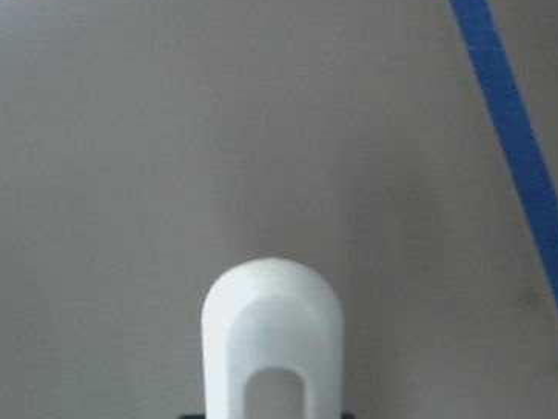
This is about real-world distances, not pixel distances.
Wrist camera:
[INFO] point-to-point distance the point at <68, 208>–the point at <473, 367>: 5.2 inches
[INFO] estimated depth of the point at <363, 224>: 8.5 inches
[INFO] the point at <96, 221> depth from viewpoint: 8.8 inches
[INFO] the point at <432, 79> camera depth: 8.6 inches
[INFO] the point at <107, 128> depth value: 8.9 inches
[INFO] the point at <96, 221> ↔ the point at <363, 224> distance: 3.3 inches
